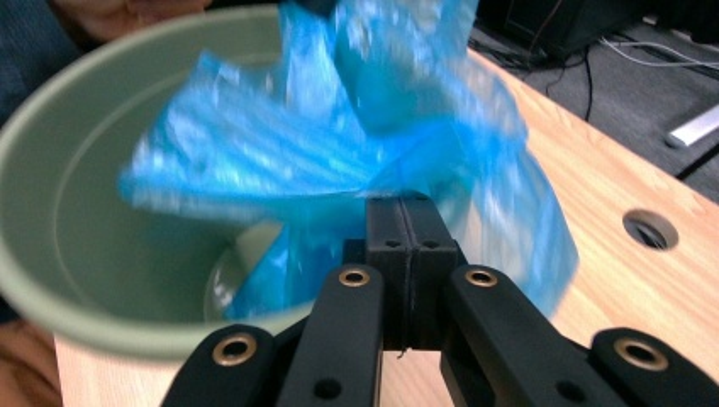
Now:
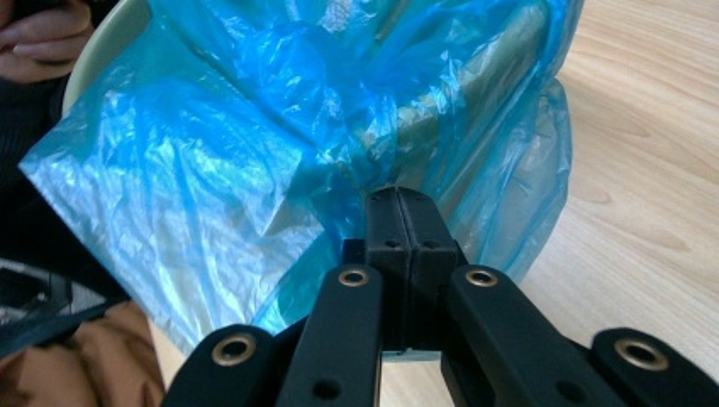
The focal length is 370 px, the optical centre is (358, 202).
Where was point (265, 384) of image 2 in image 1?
on the gripper
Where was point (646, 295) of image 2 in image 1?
hidden
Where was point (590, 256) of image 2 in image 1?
hidden
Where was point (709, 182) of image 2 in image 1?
[583, 294]
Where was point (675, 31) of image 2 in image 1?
[572, 170]
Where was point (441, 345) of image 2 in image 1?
on the gripper
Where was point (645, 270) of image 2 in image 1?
hidden
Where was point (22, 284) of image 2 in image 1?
out of view
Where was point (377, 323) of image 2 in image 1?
on the gripper
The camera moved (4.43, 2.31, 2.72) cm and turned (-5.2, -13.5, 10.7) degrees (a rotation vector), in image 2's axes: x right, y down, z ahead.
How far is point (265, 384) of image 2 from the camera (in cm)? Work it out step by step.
In image 1: it moves with the camera, so can't triangulate
Depth ≈ 5.4 cm
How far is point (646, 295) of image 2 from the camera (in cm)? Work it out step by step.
In image 1: hidden, so can't triangulate
Depth ≈ 22.3 cm
